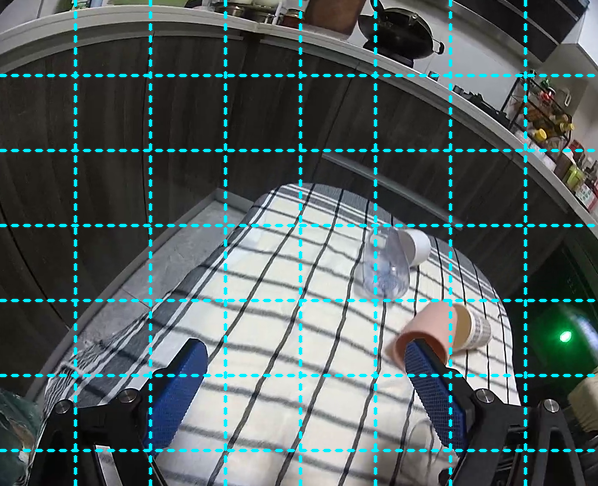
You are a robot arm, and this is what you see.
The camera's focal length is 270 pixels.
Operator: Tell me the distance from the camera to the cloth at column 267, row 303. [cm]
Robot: That's 31.6 cm.
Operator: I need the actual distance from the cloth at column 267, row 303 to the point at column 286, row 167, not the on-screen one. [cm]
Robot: 75.8 cm
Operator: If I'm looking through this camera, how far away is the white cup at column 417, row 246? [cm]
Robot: Close to 40.6 cm.
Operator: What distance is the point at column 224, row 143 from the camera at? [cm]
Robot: Looks like 98.2 cm.
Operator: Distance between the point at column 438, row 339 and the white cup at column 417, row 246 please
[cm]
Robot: Approximately 18.5 cm.
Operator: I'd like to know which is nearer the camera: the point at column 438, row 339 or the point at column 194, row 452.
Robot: The point at column 194, row 452.
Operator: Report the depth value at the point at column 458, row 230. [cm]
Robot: Roughly 86.9 cm.
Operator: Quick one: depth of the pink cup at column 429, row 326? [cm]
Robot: It's 27.7 cm away.
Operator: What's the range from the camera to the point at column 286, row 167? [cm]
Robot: Looks like 98.1 cm.
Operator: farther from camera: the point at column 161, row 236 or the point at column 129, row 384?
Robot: I'd go with the point at column 161, row 236.
